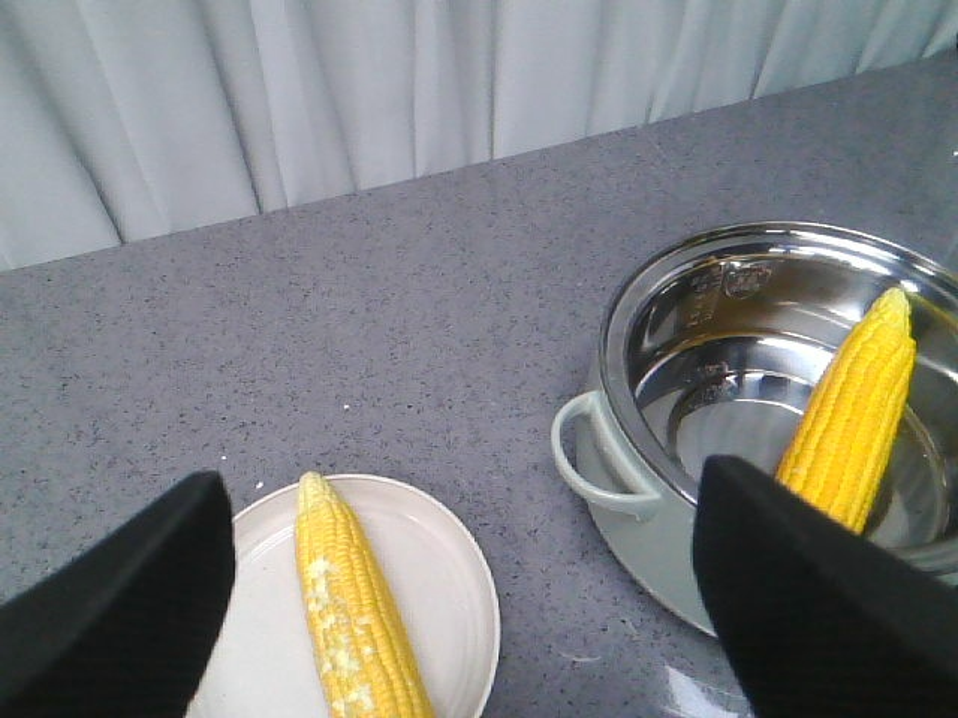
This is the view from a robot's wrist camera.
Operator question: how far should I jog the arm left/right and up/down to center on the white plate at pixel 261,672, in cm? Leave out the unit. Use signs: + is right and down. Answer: -11.1, 27.0
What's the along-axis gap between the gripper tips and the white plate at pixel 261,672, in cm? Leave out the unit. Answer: 22.7
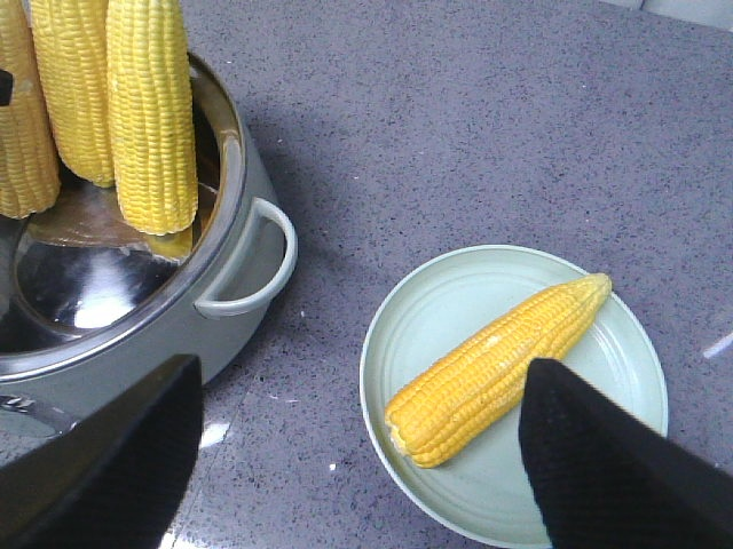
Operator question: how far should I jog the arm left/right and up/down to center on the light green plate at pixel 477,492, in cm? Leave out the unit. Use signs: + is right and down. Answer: 7.0, 19.7
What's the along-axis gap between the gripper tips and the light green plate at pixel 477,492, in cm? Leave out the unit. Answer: 18.0
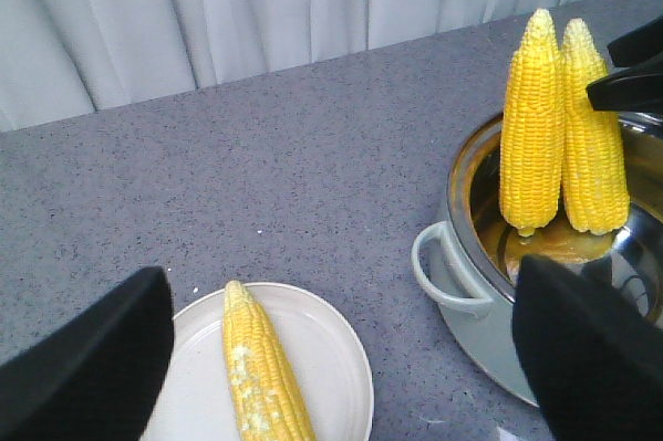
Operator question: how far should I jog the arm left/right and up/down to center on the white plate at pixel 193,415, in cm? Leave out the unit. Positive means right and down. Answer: -11.2, 27.5
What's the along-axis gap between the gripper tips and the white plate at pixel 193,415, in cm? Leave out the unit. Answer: 23.1
